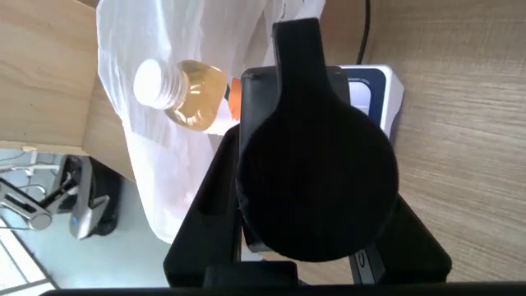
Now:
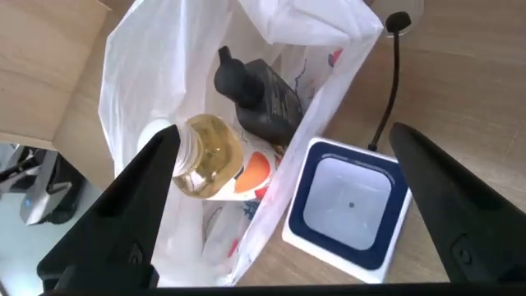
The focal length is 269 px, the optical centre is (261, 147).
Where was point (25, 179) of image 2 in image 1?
[68, 199]
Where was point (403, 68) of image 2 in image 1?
out of view
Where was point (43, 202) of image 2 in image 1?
[88, 217]
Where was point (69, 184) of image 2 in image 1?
[107, 197]
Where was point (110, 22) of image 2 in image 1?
hidden
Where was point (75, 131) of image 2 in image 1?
[98, 132]
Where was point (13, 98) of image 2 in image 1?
[42, 111]
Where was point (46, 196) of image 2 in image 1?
[89, 211]
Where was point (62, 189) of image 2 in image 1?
[102, 202]
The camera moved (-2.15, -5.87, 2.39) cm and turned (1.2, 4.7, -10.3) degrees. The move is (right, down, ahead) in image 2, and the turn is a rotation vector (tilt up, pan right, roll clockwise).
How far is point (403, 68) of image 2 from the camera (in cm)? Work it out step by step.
Match in image 1: out of view, so can't triangulate
Depth by eye: about 29.6 cm
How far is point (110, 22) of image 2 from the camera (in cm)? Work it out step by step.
Match in image 1: hidden, so can't triangulate
Depth by eye: about 59.1 cm
